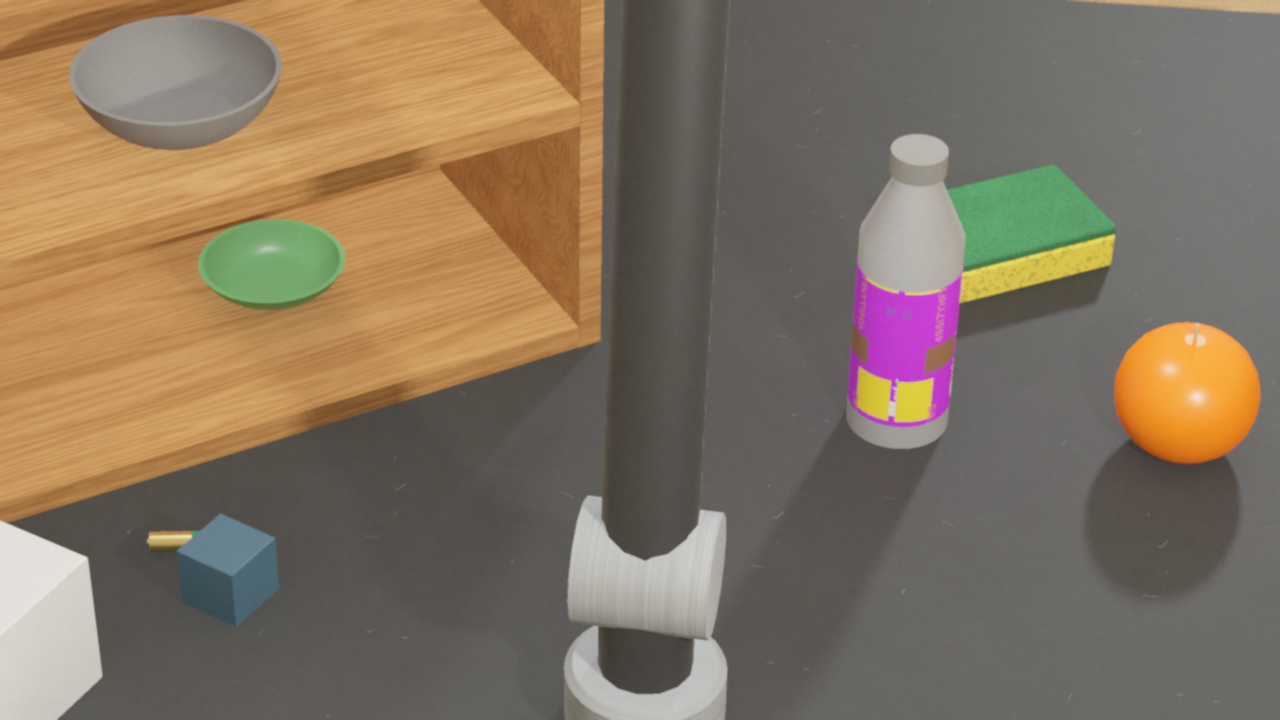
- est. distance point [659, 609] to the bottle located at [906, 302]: 0.3 m
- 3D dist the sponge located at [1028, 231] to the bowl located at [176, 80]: 0.5 m
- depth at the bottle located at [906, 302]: 1.6 m
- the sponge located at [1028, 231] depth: 1.8 m
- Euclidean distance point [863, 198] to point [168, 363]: 0.4 m
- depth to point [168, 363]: 1.7 m
